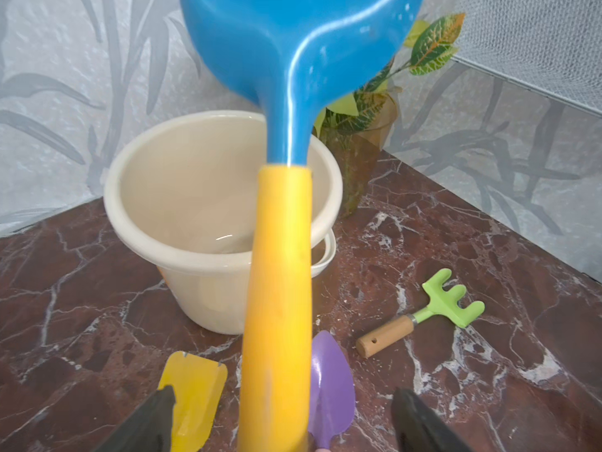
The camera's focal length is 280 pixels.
The separation between the fingertips and the bucket at (202, 295) measures 179 mm.
To face the blue fork at (279, 299) head-on, the arm should shift in its camera frame up.
